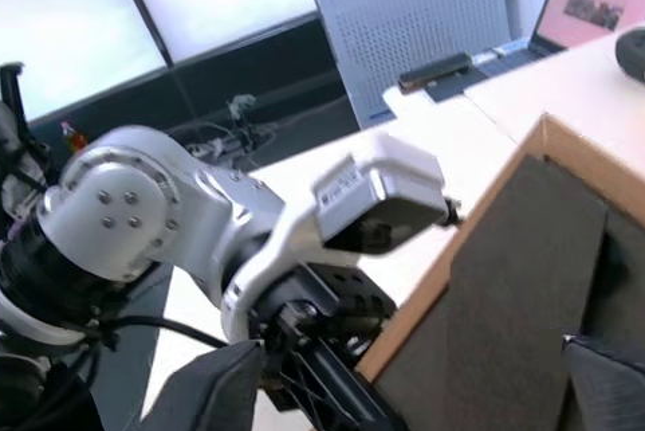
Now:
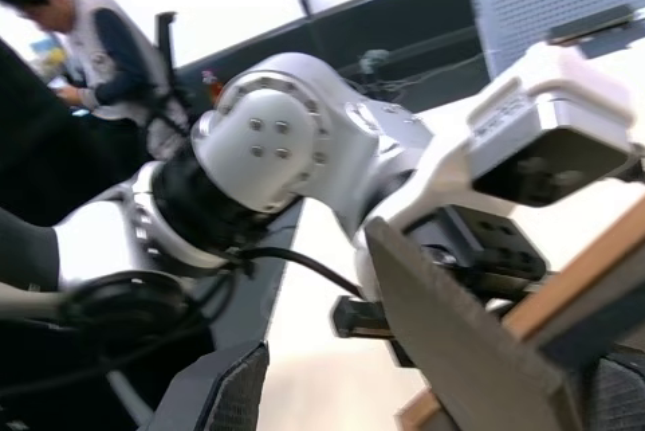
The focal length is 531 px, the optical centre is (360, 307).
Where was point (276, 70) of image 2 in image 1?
[120, 145]
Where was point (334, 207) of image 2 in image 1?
[192, 271]
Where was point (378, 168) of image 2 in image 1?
[234, 232]
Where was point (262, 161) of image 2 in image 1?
[113, 232]
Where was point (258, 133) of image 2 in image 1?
[106, 206]
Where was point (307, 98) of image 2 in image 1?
[154, 170]
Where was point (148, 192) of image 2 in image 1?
out of view
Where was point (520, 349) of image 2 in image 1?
moved
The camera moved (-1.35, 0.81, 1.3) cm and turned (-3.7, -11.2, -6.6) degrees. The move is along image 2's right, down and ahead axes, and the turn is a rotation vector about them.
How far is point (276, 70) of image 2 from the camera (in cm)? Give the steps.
Match in image 1: (120, 145)
Lens distortion: small
Corrected for the turn = (120, 145) rotated by (3.7, 11.2, 6.6) degrees = (253, 98)
Disparity in y = 98 - 70 = 28 px
Pixels from centre = 98 - 307 = -209 px
Depth = (focal length * move down - pixels from centre * move ahead) / disparity = (531 * 0.81 - (-209) * 1.3) / 28 = (430.11 - (-271.7)) / 28 = 701.81 / 28 = 25.1 cm
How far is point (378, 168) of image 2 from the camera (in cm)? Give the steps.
Match in image 1: (234, 232)
Lens distortion: small
Corrected for the turn = (234, 232) rotated by (3.7, 11.2, 6.6) degrees = (350, 191)
Disparity in x = 350 - 378 = -28 px
Pixels from centre = 350 - 360 = -10 px
Depth = (focal length * move right - pixels from centre * move ahead) / disparity = (531 * (-1.35) - (-10) * 1.3) / (-28) = (-716.85 - (-13)) / (-28) = -703.85 / (-28) = 25.1 cm
